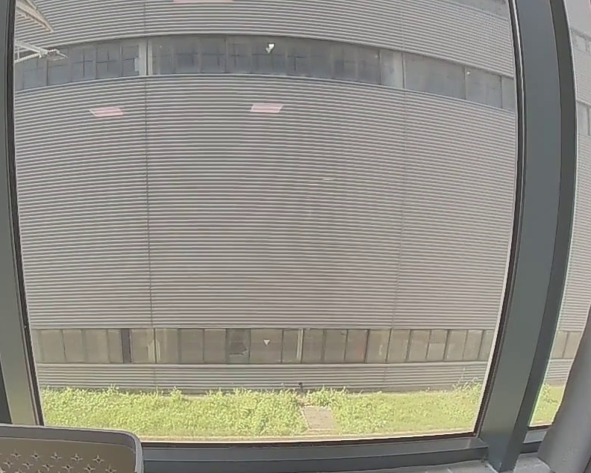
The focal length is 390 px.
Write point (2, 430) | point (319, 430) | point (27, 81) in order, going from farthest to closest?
1. point (319, 430)
2. point (27, 81)
3. point (2, 430)

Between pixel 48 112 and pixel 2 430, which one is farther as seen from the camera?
pixel 48 112

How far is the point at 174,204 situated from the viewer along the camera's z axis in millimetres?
959

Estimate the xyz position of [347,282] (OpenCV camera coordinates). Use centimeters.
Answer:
(14.2, 12.2, 107.8)

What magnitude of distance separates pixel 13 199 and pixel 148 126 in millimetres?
402

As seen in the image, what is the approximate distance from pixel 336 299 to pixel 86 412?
78.6 centimetres

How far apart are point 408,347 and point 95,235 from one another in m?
0.932

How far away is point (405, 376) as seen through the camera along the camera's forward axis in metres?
1.142

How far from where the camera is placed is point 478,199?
1.166m

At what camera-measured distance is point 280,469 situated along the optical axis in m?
0.978

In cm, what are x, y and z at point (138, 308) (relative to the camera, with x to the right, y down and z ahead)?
(-40.5, 17.9, 94.5)

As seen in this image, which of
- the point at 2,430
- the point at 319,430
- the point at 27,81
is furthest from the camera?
the point at 319,430

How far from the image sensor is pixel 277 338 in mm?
1041

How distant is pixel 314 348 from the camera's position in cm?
106.7

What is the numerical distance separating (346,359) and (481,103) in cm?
84.1

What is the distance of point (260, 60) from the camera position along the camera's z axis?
3.260 feet

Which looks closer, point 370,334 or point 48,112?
point 48,112

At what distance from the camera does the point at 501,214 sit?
1.189 meters

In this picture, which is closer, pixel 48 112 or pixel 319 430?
pixel 48 112

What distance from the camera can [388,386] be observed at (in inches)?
44.48

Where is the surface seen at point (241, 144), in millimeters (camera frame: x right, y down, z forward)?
(-128, -232, 993)

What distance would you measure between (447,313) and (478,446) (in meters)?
0.461

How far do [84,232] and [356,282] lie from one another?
73.3 cm
